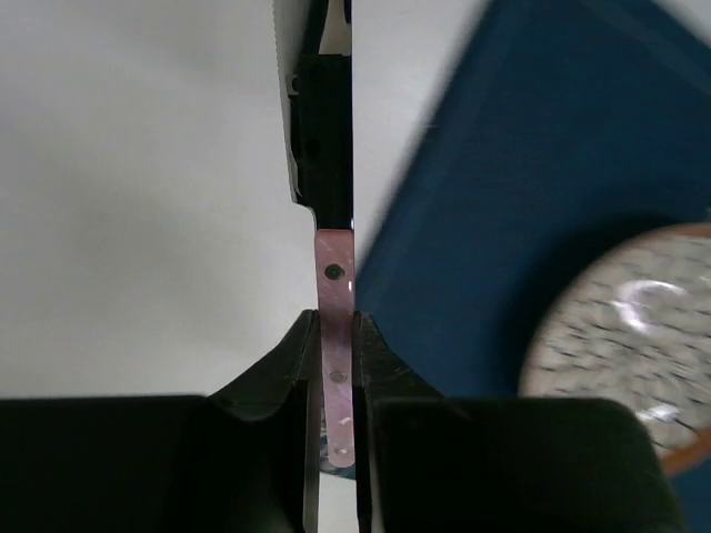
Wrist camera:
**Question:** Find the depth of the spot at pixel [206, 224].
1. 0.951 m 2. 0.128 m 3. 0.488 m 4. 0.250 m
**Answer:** 4.

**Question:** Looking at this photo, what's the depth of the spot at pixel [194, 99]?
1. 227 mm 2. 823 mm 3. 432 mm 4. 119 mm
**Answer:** 1.

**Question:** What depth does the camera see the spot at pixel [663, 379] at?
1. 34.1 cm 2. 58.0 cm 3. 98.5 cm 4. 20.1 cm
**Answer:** 1.

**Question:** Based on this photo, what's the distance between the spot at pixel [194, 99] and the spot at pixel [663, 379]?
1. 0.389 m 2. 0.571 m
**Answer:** 1.

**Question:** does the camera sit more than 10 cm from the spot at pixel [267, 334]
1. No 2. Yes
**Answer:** 2.

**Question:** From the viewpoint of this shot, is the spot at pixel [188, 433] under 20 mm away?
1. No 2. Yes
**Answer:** 1.

